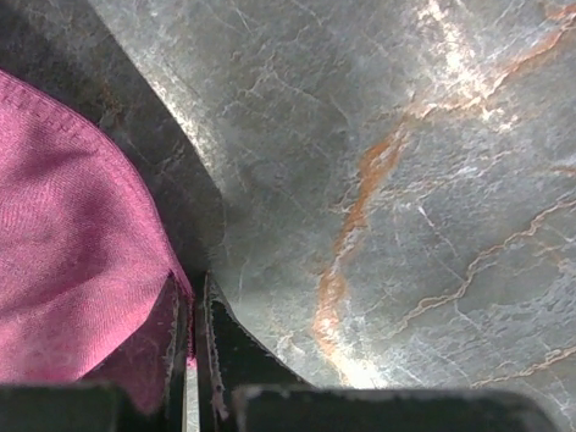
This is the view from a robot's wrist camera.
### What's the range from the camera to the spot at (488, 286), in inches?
5.6 inches

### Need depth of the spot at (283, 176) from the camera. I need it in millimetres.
133 millimetres

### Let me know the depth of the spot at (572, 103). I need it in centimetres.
12.2 centimetres

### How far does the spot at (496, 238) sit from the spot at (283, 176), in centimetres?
5.3 centimetres

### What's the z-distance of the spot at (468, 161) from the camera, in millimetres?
129 millimetres

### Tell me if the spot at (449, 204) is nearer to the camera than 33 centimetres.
yes

